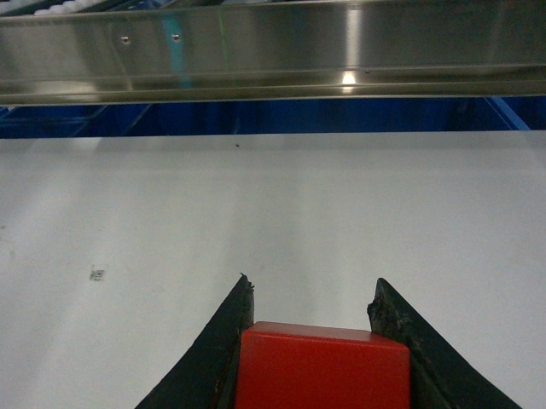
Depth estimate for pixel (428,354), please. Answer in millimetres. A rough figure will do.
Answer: 70
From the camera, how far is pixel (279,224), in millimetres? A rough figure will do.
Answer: 387
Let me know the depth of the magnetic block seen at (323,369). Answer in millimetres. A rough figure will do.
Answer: 66
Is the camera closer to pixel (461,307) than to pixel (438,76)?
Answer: Yes.
